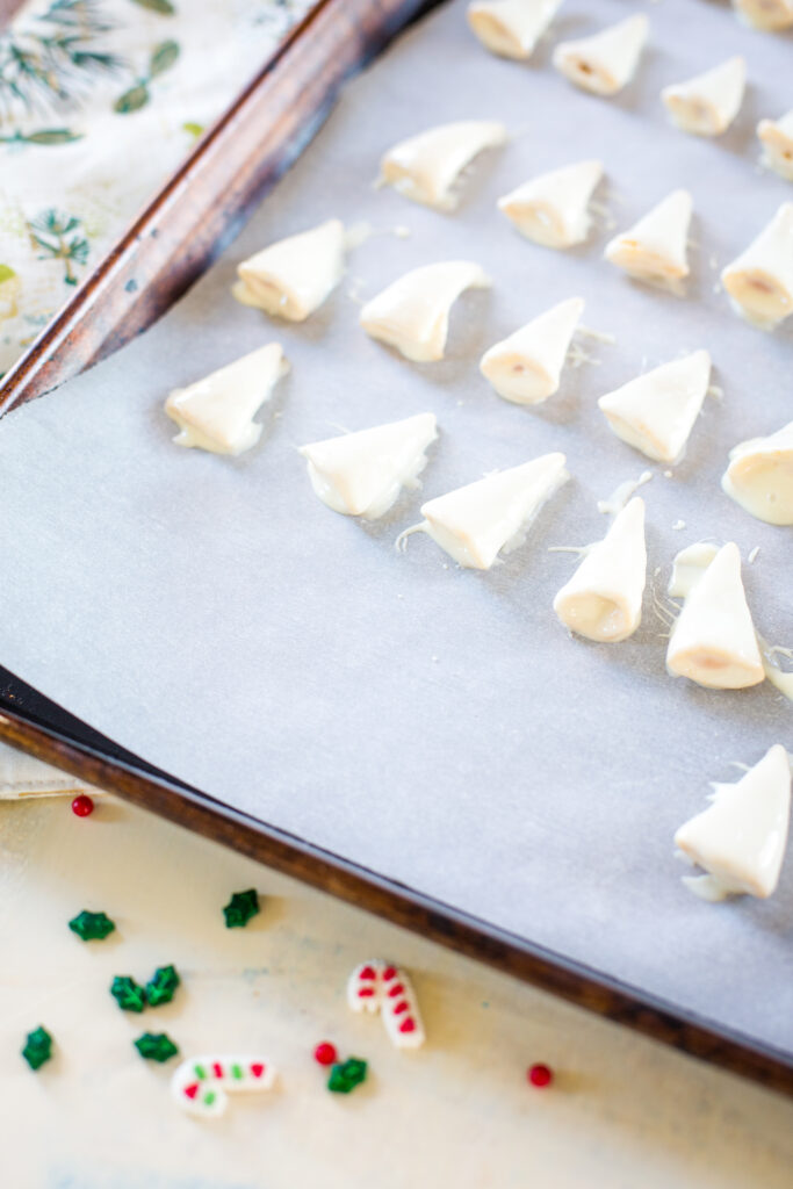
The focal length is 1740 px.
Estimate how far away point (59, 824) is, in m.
0.36
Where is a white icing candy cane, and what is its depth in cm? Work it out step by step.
Location: (217, 1082)
Endpoints: (171, 1093), (274, 1068)
Span in the image = sqrt((274 - 171)^2 + (1093 - 1068)^2) = 106 px
Physical span: about 2.0 cm
Distance from the camera = focal length * physical span / span in the image = 1740 * 2.0 / 106 = 32.8 cm
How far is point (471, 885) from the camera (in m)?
0.33
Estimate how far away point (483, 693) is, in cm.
35.8
